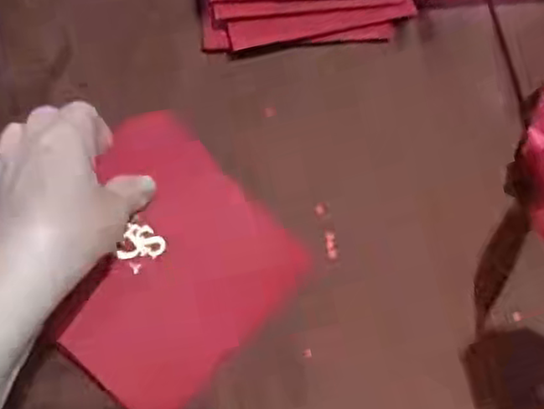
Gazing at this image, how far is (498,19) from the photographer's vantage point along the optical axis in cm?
49.2

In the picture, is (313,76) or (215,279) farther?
(313,76)

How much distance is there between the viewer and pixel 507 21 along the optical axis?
1.615 feet

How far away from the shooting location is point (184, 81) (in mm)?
473

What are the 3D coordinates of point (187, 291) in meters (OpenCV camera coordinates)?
(-0.052, 0.053, 0.404)

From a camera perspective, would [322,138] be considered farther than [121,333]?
Yes

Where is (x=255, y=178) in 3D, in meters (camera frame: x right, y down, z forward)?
(-0.011, -0.017, 0.432)

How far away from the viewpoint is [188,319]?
401 millimetres

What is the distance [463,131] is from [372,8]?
0.114 m

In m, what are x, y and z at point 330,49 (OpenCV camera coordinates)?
(0.044, -0.116, 0.491)

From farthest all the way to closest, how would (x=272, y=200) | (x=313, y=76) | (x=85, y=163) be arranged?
(x=313, y=76) > (x=272, y=200) > (x=85, y=163)

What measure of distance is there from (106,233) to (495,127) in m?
0.289

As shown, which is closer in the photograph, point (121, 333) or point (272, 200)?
point (121, 333)

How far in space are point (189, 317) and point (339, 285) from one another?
0.315ft

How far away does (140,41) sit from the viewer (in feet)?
1.624

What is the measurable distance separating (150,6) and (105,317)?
0.831 ft

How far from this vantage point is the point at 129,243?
39.7cm

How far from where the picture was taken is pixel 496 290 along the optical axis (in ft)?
1.359

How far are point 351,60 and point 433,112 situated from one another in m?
0.072

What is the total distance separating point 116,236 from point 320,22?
0.240 metres

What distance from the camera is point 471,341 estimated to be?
1.313 ft

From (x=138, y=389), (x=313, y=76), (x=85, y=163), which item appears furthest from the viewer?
(x=313, y=76)

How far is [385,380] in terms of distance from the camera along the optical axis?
39.9 centimetres
